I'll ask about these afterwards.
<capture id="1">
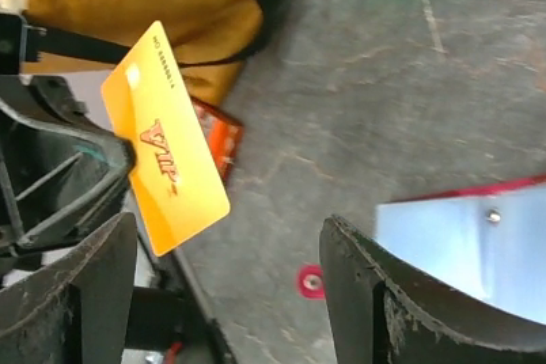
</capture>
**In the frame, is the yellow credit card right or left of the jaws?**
left

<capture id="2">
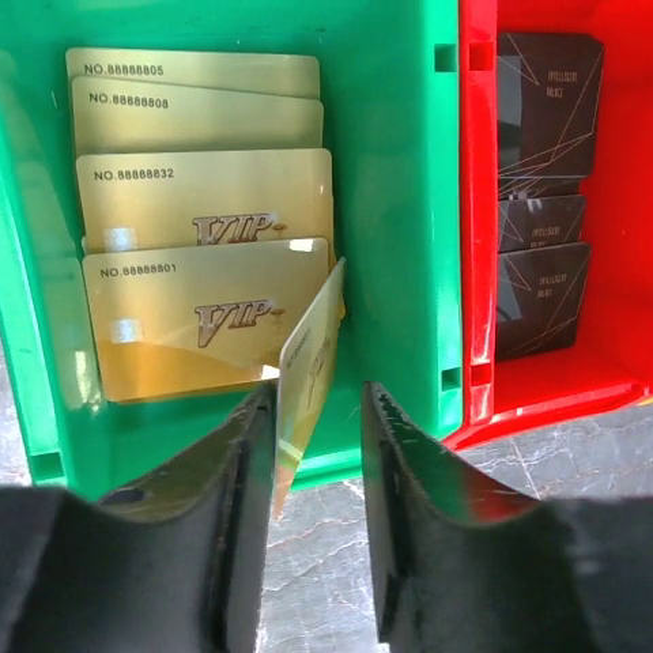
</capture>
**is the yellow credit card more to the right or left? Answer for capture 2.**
left

